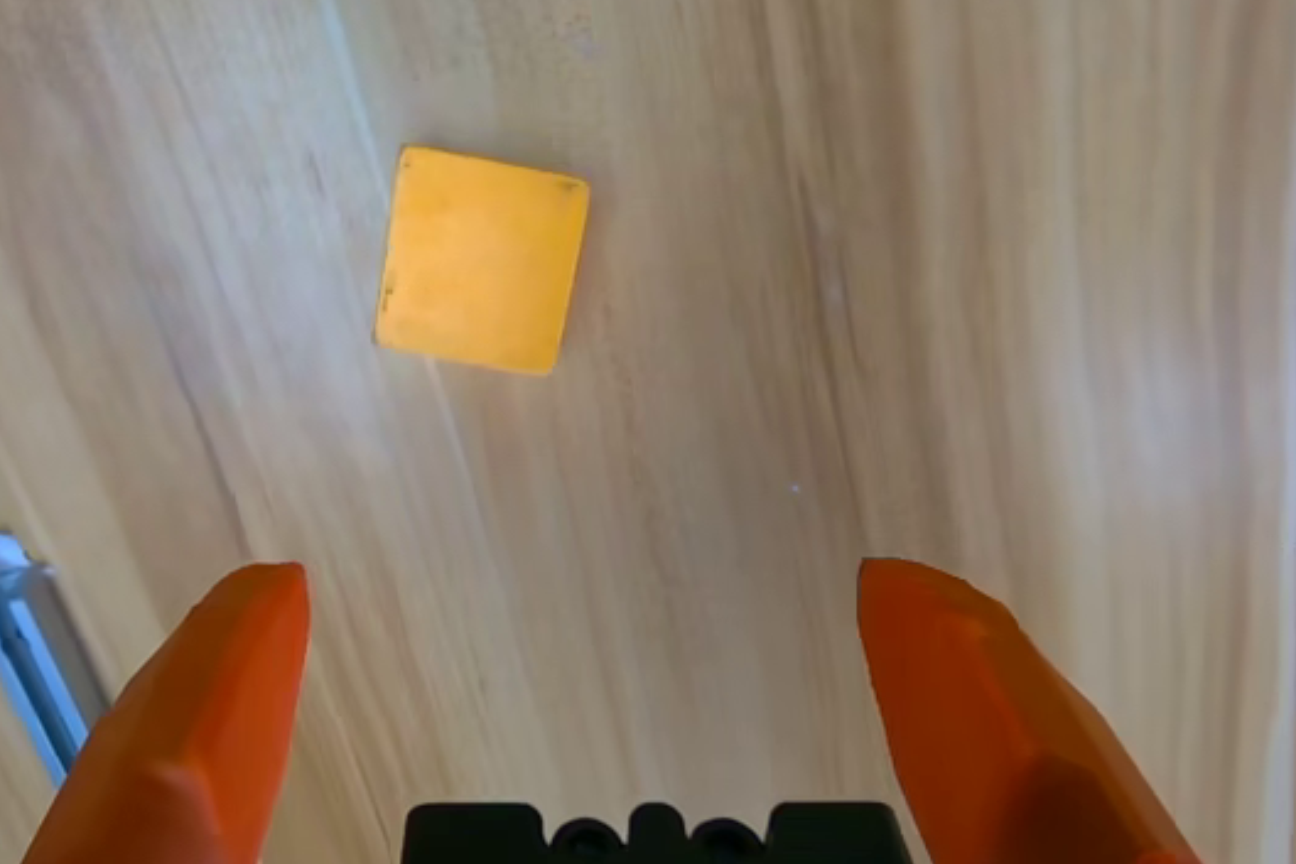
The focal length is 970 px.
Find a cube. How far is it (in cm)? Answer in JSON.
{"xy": [482, 261], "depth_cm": 19.3}
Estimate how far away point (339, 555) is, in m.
0.256
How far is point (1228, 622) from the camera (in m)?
0.274
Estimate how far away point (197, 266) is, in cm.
22.9
